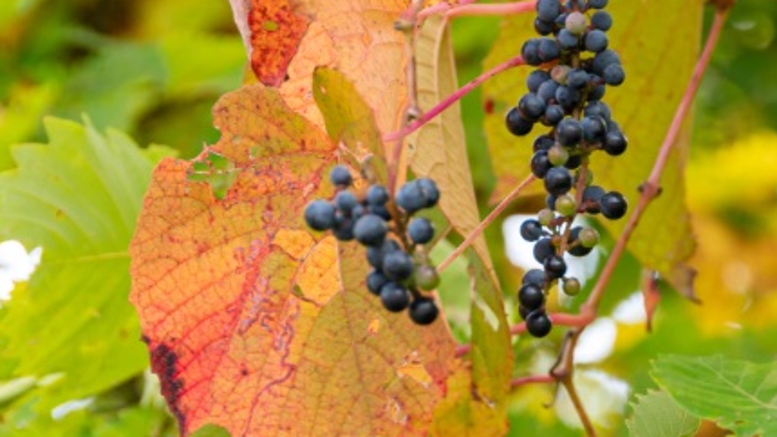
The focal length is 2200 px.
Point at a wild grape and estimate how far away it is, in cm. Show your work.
Pixel: (385, 239)
Endpoints: (335, 167), (438, 316)
Size in pixels = √((438 − 335)² + (316 − 167)²) = 181 px
Actual size ≈ 4.3 cm
Distance = focal length × actual size / size in pixels = 2200 × 4.3 / 181 = 52.3 cm
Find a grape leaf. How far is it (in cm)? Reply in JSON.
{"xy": [636, 37], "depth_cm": 72.9}
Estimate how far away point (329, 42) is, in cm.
57.5
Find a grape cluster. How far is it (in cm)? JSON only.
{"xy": [568, 134], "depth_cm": 55.8}
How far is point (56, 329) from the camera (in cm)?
73.2
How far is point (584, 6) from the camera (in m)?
0.581
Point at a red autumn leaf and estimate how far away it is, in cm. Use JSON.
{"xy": [280, 311], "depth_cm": 57.9}
